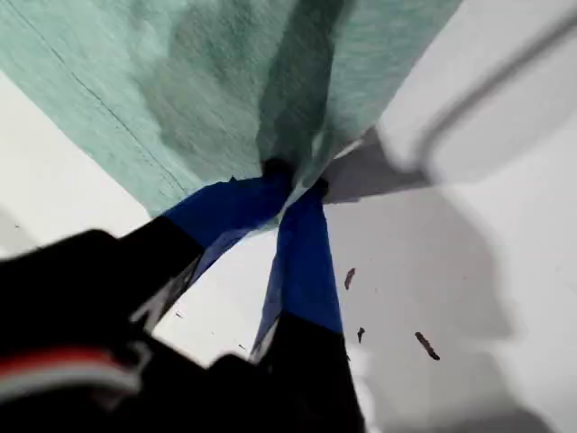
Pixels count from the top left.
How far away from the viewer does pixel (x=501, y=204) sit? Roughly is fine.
13 cm

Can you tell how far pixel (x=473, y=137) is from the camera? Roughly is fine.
12 cm

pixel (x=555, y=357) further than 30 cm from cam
no

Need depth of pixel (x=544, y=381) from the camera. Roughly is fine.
18 cm

